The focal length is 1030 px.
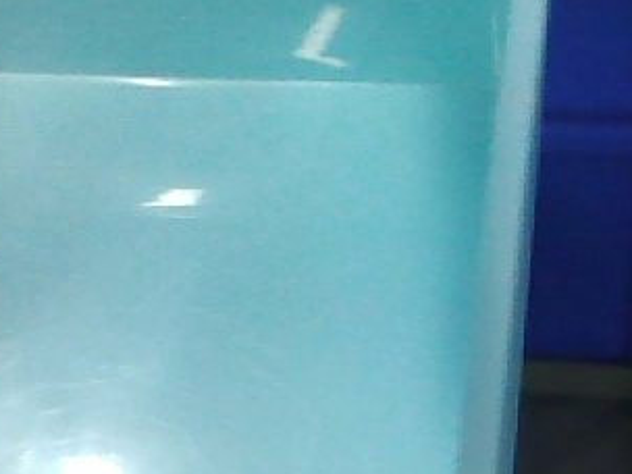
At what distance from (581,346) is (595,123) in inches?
5.53

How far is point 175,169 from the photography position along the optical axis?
236mm

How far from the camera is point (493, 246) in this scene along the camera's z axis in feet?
0.441

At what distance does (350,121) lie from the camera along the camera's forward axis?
0.237 metres

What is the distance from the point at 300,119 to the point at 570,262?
31.6cm

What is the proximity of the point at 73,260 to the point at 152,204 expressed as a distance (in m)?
0.021

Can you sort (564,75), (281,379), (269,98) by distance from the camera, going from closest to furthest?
(281,379) → (269,98) → (564,75)

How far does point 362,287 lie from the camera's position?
8.69 inches

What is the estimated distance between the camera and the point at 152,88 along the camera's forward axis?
248 mm

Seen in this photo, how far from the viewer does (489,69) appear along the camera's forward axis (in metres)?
0.237

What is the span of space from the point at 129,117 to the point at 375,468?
0.325 feet

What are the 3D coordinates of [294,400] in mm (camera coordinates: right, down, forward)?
(-5, 34, 214)

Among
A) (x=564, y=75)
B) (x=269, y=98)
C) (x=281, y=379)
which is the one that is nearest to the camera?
(x=281, y=379)

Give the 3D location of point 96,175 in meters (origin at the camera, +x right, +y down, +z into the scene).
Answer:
(-0.049, -0.014, 0.239)

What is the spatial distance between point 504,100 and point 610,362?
1.414 ft

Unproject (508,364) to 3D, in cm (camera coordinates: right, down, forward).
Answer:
(2.4, 1.6, 12.6)

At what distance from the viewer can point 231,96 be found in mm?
244

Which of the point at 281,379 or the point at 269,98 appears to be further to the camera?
the point at 269,98

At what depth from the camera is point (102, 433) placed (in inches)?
8.47

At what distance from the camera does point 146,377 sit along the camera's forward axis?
0.218 metres

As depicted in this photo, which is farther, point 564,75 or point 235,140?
point 564,75

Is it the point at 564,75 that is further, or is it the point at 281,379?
the point at 564,75
